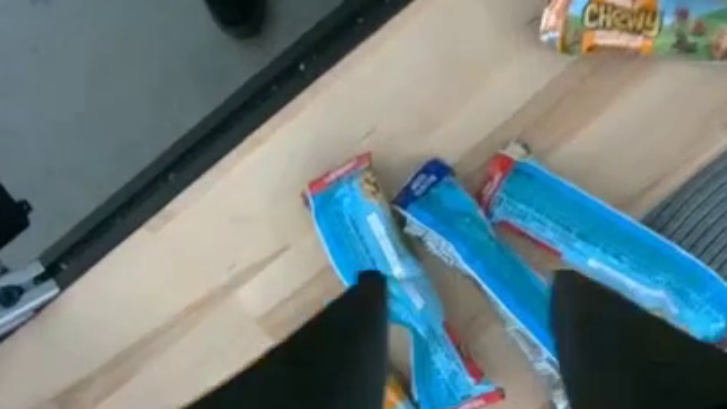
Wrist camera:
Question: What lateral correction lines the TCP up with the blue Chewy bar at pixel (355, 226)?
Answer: 4.1 cm left.

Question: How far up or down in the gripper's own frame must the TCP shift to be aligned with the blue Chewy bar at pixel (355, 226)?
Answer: 4.3 cm down.

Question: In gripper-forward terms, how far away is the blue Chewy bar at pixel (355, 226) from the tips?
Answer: Around 13.6 cm.

